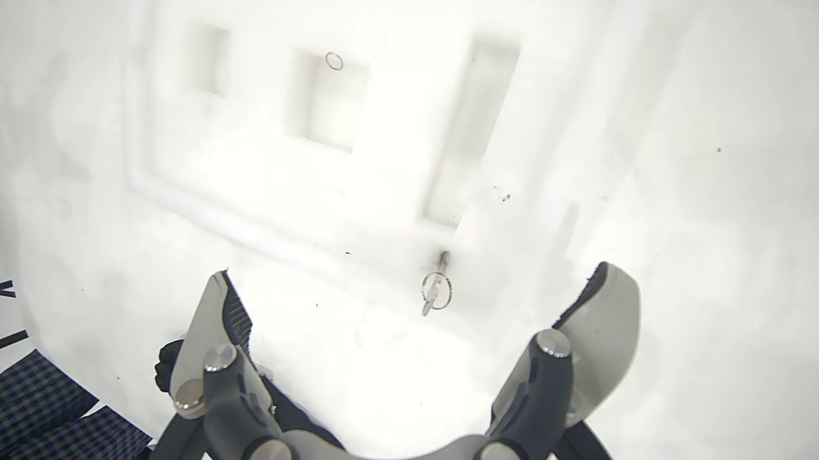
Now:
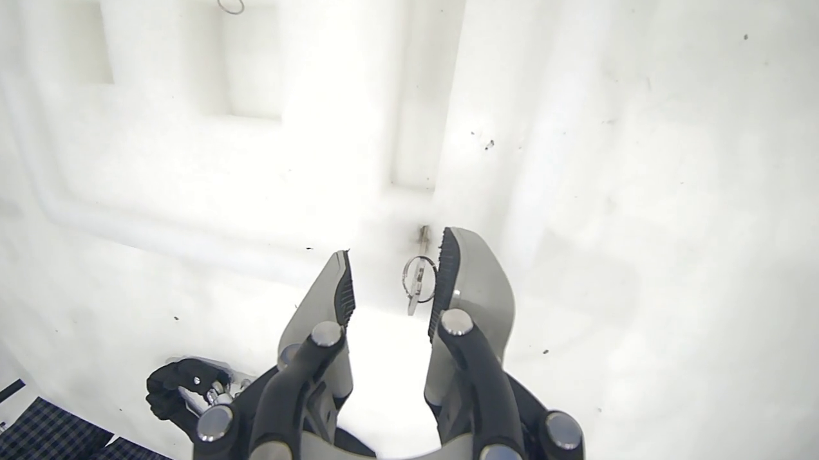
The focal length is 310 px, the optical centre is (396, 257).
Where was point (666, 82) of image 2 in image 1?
[652, 174]
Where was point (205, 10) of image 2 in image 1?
[310, 60]
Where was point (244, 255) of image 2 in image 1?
[290, 249]
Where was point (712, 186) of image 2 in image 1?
[683, 263]
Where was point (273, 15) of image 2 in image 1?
[363, 76]
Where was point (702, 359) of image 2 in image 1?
[667, 418]
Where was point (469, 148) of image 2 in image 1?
[490, 197]
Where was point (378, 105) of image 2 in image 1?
[427, 153]
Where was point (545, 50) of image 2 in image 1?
[556, 138]
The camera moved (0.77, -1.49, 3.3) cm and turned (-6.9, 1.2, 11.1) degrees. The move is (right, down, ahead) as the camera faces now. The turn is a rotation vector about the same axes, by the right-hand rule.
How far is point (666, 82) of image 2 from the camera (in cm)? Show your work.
Match in image 1: (652, 174)
Lens distortion: too large to triangulate
Depth ~ 11.9 cm
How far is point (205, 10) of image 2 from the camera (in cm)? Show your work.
Match in image 1: (310, 60)
Lens distortion: too large to triangulate
Depth ~ 12.6 cm
